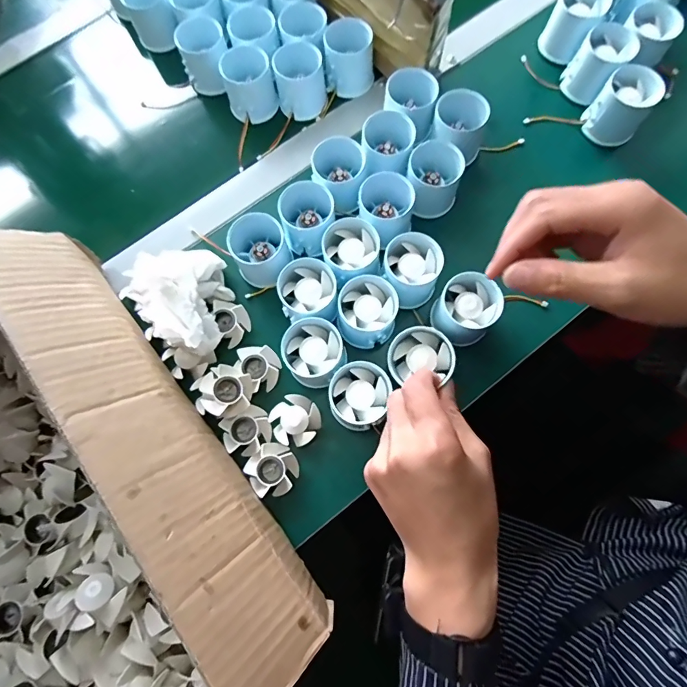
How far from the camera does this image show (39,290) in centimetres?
31.7

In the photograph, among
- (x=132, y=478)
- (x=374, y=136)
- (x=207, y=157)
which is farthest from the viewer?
(x=207, y=157)

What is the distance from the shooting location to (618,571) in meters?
0.41

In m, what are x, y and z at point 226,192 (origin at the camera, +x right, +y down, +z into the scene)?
(-0.126, -0.163, 0.447)

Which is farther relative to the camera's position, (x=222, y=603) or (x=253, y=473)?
(x=253, y=473)

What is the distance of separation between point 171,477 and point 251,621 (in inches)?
4.13

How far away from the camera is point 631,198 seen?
0.23m

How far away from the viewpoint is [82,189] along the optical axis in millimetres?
779

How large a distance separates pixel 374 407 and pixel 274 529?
0.408 ft

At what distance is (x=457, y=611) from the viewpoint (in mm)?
259

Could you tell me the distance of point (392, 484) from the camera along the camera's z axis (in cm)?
27.5

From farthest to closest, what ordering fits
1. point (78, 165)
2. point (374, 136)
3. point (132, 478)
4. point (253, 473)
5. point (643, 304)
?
point (78, 165) → point (374, 136) → point (253, 473) → point (132, 478) → point (643, 304)

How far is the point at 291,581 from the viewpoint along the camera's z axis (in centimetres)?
29.0

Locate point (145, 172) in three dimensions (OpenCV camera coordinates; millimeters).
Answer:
(-397, -343, 832)

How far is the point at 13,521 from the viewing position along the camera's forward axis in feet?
1.14

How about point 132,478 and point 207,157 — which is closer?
point 132,478

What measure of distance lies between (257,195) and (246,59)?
0.475 feet

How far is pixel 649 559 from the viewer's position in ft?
1.39

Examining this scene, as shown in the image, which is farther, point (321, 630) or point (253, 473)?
point (253, 473)

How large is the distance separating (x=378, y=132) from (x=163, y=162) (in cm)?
59.4

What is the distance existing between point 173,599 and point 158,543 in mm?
33

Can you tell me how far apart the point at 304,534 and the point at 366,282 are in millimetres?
227

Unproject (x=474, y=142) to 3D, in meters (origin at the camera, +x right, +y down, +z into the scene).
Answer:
(0.141, -0.216, 0.447)
